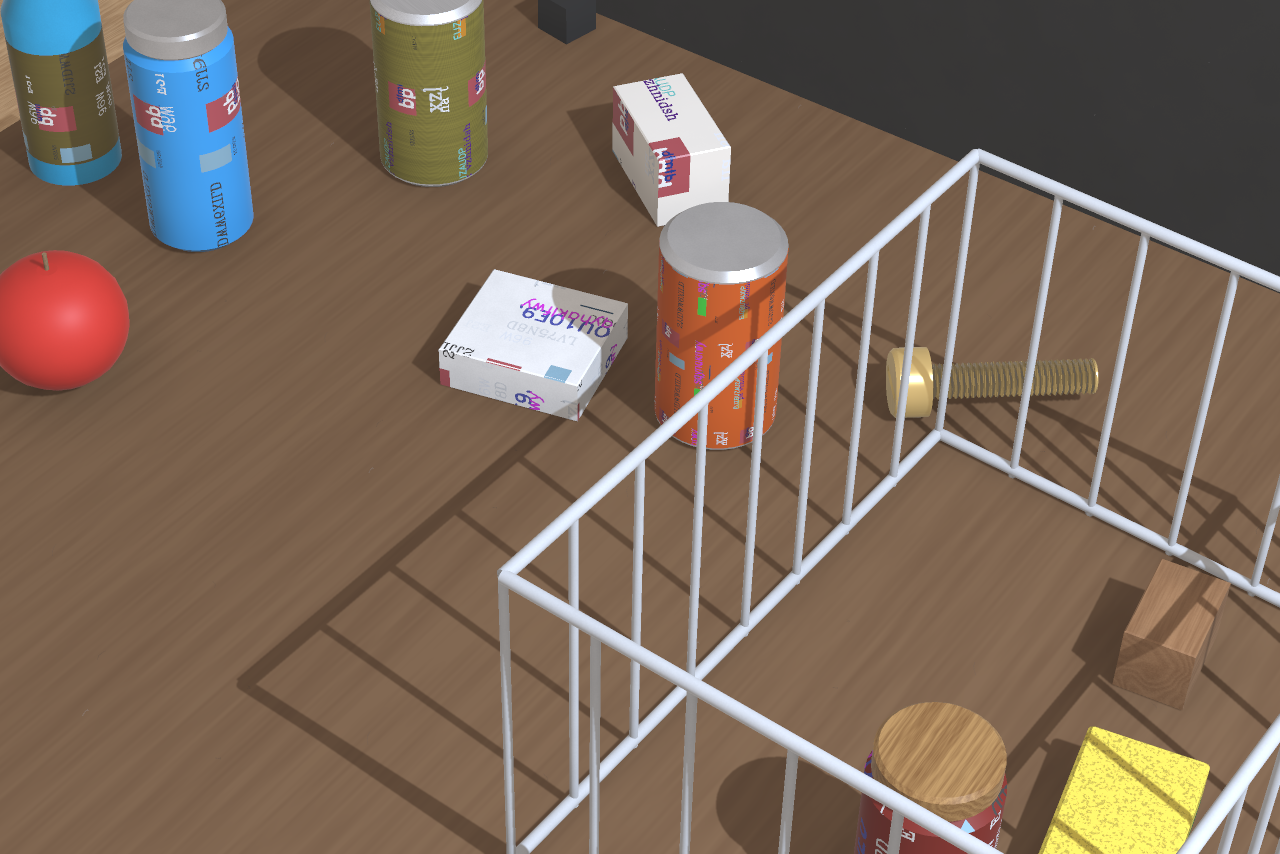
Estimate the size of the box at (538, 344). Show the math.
Actual size ≈ 8.7 cm
Opposite edges: (457, 323), (611, 364)
Size in pixels = √((611 - 457)² + (364 - 323)²) = 159 px
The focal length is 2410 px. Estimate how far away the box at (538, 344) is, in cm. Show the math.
Depth = focal length × actual size / size in pixels = 2410 × 8.7 / 159 = 131.9 cm
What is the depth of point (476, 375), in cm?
130.6
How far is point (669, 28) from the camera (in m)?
1.938
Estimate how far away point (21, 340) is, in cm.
126.7
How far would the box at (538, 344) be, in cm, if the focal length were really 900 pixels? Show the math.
Depth = focal length × actual size / size in pixels = 900 × 8.7 / 159 = 49.2 cm
